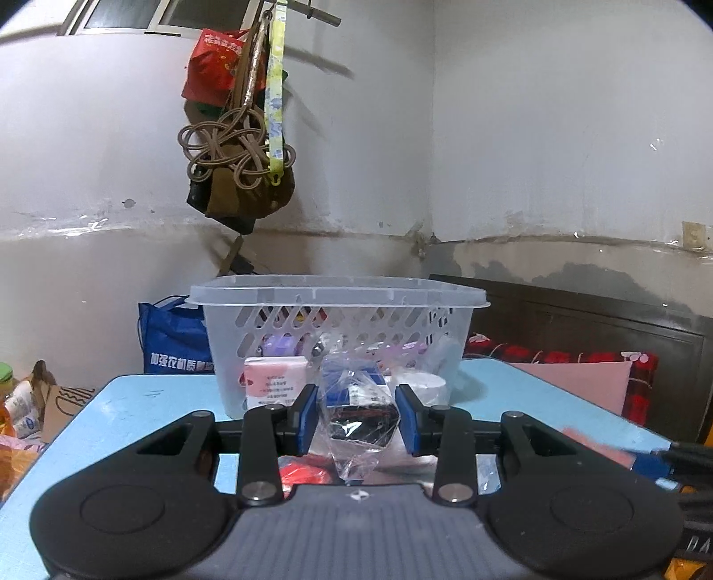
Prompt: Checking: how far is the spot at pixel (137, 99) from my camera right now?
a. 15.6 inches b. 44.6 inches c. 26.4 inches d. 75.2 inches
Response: c. 26.4 inches

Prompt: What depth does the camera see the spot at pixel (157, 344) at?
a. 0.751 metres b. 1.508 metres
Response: a. 0.751 metres

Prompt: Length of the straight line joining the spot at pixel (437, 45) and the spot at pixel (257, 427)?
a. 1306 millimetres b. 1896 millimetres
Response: b. 1896 millimetres

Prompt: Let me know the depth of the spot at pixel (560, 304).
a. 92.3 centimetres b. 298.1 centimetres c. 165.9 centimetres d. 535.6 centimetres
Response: a. 92.3 centimetres

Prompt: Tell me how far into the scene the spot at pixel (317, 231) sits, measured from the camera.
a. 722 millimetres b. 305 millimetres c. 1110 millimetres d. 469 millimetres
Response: c. 1110 millimetres

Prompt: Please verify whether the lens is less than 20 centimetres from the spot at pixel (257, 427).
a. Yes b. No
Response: a. Yes

